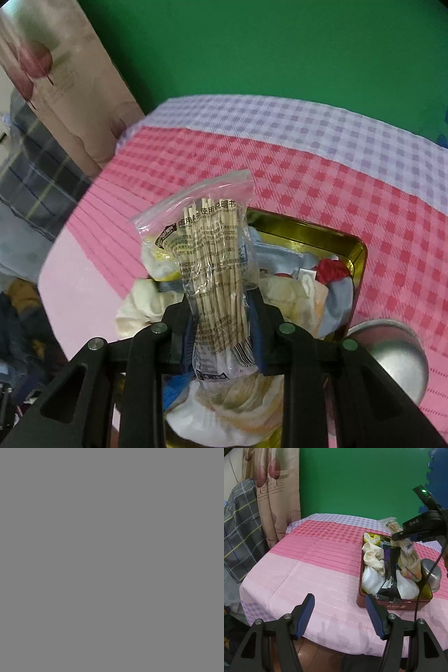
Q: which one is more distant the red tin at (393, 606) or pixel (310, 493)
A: That would be pixel (310, 493).
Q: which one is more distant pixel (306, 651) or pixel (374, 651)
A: That would be pixel (306, 651).
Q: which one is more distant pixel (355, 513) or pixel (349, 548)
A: That would be pixel (355, 513).
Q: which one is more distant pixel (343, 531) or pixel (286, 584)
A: That would be pixel (343, 531).
